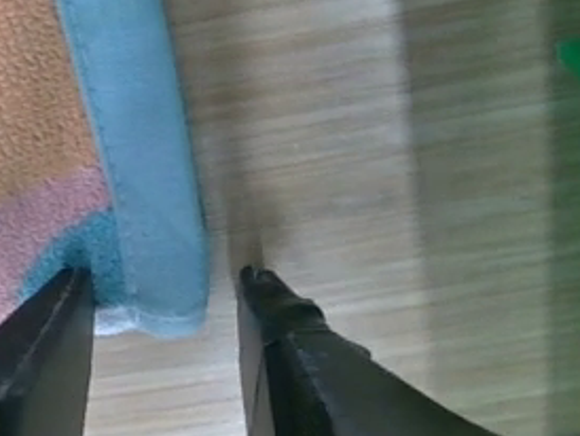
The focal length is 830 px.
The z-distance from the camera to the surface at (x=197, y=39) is 12.6 cm.
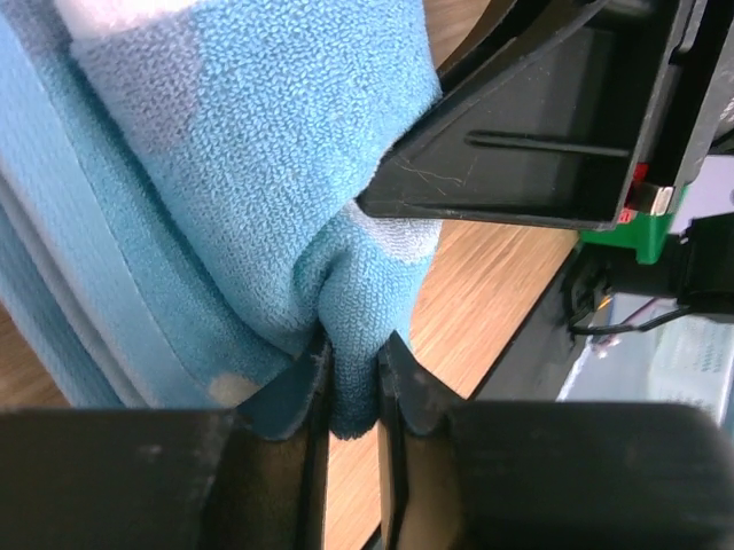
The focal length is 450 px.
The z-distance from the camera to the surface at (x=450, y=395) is 8.7 cm.
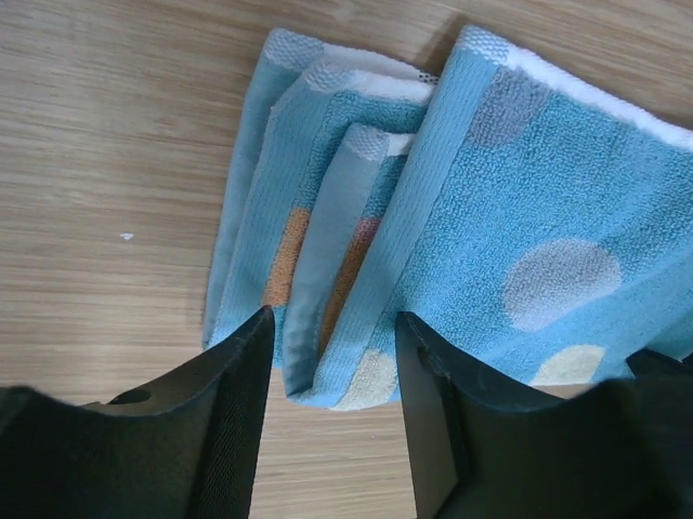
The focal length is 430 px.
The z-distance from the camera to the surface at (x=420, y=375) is 10.1 cm.
